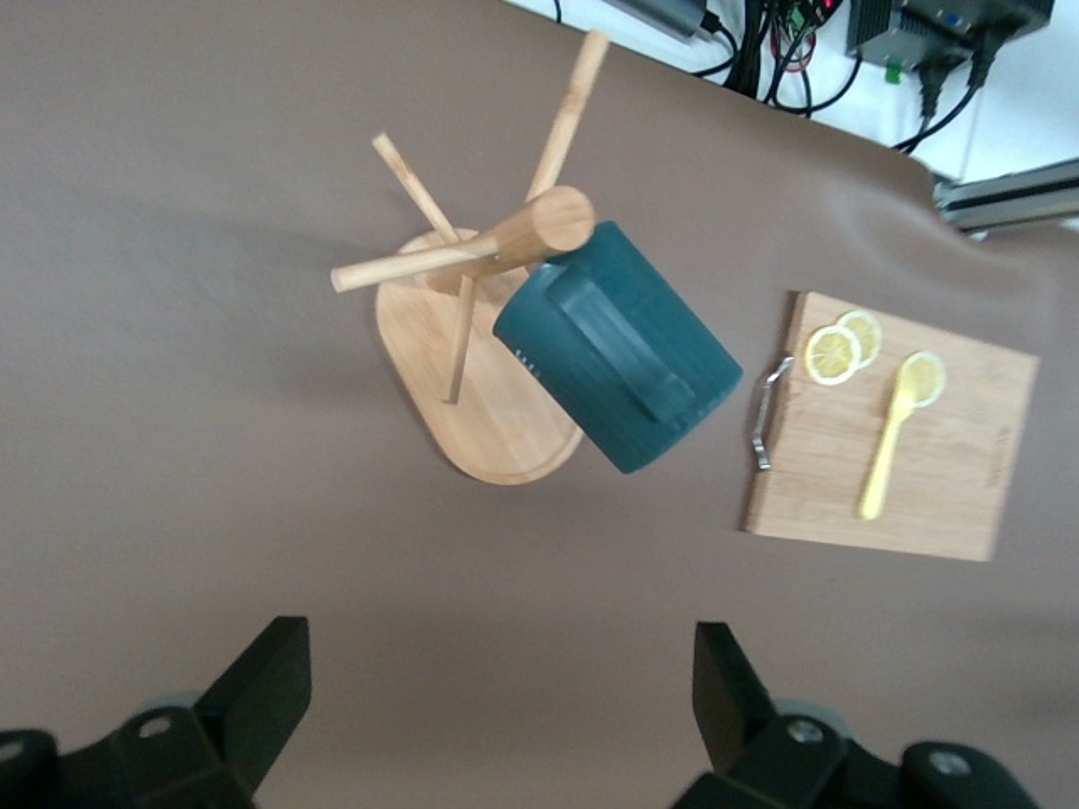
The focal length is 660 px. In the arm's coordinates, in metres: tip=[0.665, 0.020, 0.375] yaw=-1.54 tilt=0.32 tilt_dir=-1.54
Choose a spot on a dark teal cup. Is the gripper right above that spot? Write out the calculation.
Dark teal cup: at (601, 329)
Going straight down, the gripper lands at: (382, 454)
Error right in the picture: about 0.068 m
Error up in the picture: about 0.086 m
Picture right, in the arm's axes = (cos(yaw), sin(yaw)) = (cos(-1.54), sin(-1.54)) = (0.031, -1.000)
Picture up, in the arm's axes = (-sin(yaw), cos(yaw)) = (1.000, 0.031)
Move = error right * picture right + error up * picture up = 0.068 * (0.031, -1.000) + 0.086 * (1.000, 0.031) = (0.088, -0.065) m
Target = tip + move = (0.665, 0.020) + (0.088, -0.065) = (0.753, -0.045) m
Length of the move = sqrt(0.088^2 + (-0.065)^2) = 0.109 m
Lined up (within 0.02 m)? 0.109 >= 0.02, so no
